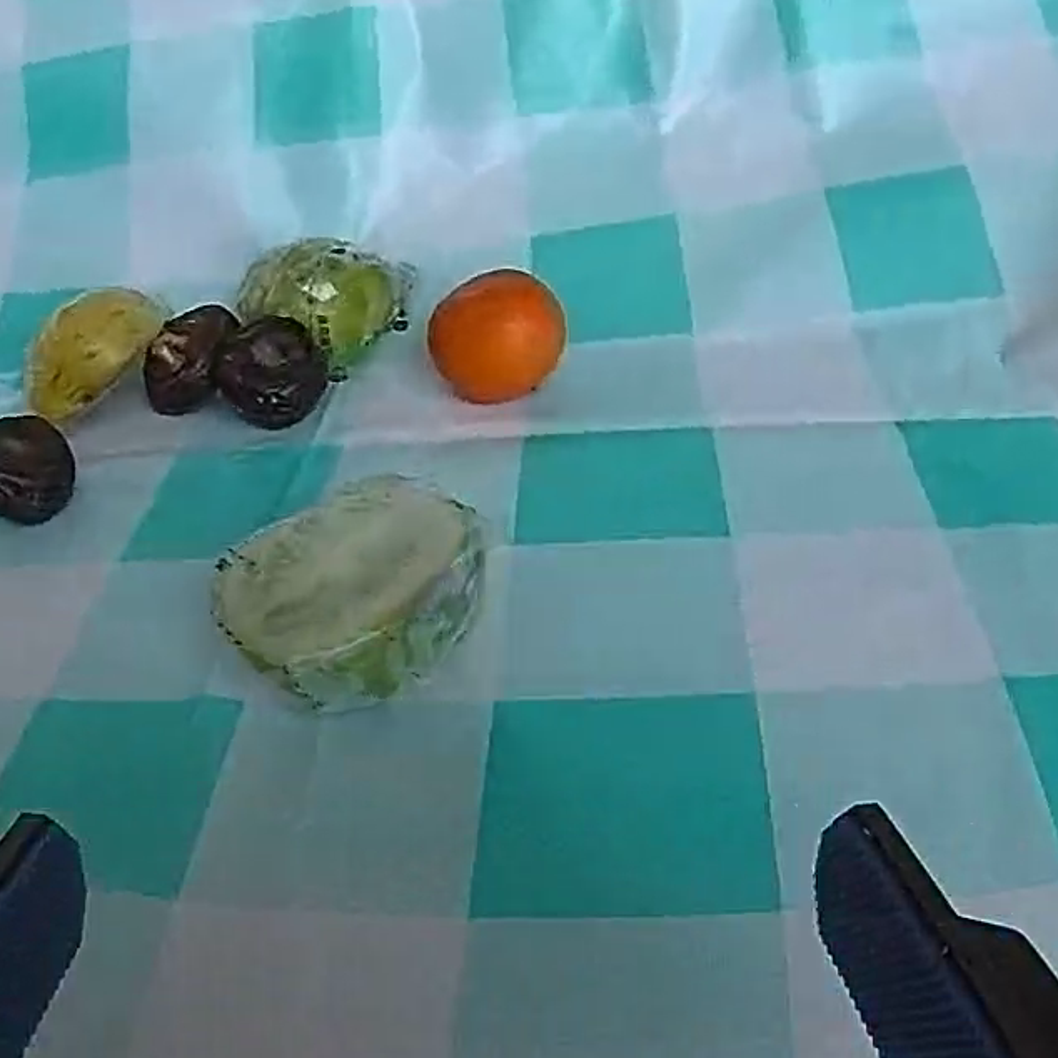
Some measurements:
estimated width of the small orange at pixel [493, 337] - 4.4 cm
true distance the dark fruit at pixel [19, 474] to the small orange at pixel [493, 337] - 15.6 cm
